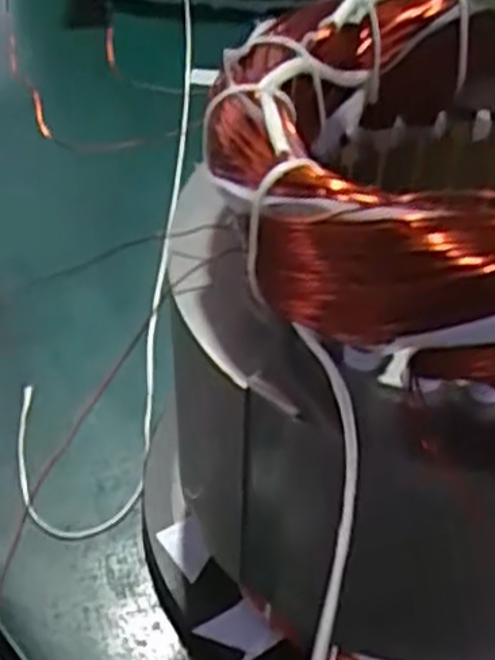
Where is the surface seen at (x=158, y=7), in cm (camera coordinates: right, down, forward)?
(-6.1, -20.6, 61.7)

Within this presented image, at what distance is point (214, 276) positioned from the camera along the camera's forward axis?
23.0 centimetres

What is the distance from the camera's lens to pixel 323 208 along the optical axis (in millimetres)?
181

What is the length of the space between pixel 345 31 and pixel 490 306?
10.1 centimetres

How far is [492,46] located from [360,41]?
0.037 m

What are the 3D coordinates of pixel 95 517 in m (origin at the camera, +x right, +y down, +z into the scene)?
(-0.059, 0.073, 0.332)

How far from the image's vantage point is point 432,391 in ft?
0.665

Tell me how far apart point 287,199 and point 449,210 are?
1.25 inches

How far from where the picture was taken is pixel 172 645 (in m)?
0.298

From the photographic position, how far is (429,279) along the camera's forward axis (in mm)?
175

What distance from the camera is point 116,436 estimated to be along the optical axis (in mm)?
363

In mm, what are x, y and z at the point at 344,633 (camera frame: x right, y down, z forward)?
(27, 86, 242)

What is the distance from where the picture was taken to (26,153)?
501 millimetres

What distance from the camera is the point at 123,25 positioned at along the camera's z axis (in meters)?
0.614

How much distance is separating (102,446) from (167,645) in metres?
0.095

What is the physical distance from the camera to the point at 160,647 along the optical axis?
298 mm

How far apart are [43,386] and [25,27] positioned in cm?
36.8
